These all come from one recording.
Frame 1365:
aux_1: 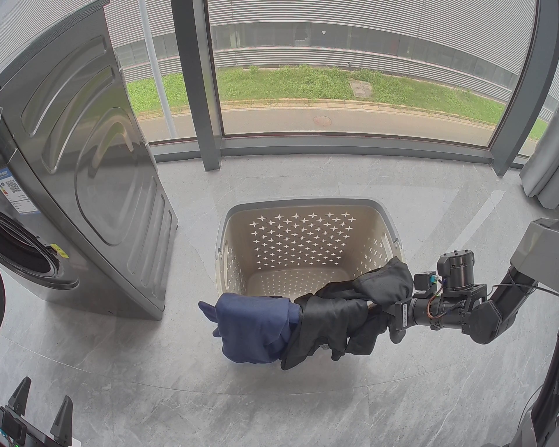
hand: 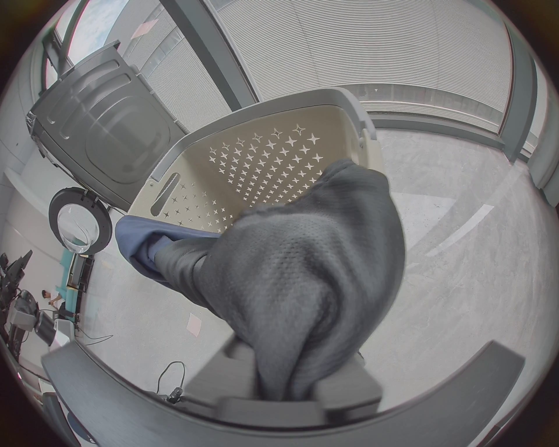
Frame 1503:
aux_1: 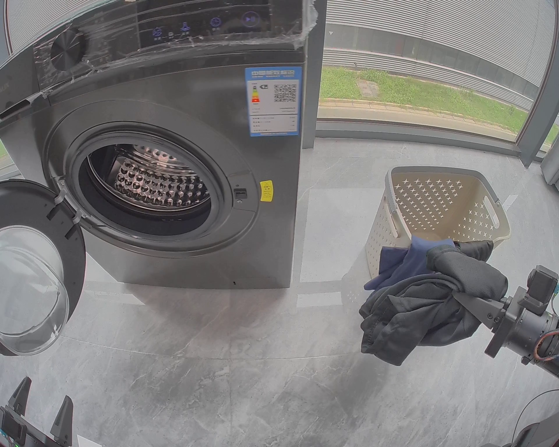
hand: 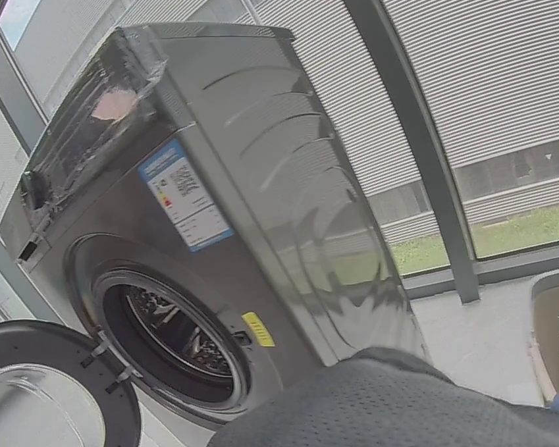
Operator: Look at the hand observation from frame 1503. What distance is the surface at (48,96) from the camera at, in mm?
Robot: 1477 millimeters.
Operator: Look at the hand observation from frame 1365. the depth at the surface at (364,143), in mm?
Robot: 84 millimeters.
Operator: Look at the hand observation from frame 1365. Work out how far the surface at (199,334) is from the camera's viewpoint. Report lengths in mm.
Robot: 403 millimeters.
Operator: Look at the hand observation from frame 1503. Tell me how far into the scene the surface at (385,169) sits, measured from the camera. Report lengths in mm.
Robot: 1025 millimeters.
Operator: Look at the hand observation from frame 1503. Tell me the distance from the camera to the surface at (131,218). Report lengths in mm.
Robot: 406 millimeters.
